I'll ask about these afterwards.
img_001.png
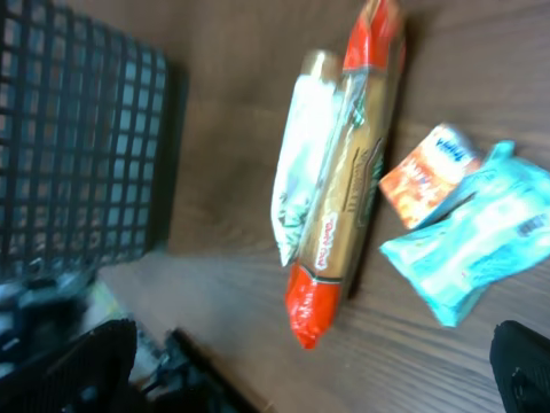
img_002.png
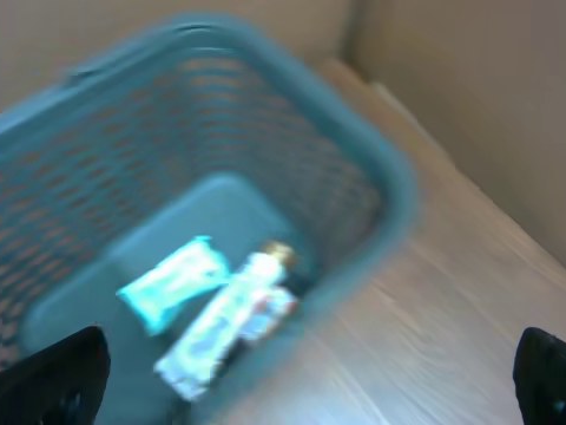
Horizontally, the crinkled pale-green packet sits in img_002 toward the left.
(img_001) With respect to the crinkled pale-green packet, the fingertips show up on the left side of the frame.
